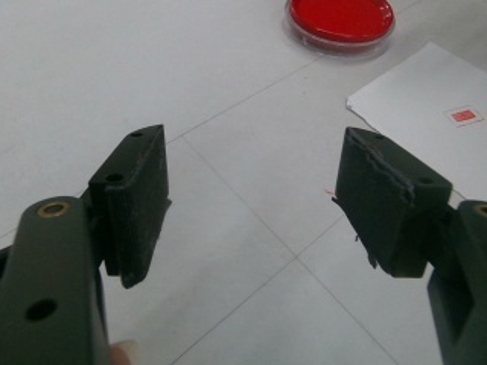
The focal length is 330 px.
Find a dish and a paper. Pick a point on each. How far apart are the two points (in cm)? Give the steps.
Dish: pixel (341, 19), depth ≈ 23.6 cm
Paper: pixel (471, 143), depth ≈ 19.3 cm
Offset across the image ≈ 11.3 cm
Depth offset = 23.6 − 19.3 = 4.3 cm
Straight-line distance = √(offset across the image² + depth offset²) = √(11.3² + 4.3²) = 12.1 cm
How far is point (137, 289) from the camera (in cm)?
14.1
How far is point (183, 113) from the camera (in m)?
0.199
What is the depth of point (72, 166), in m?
0.175
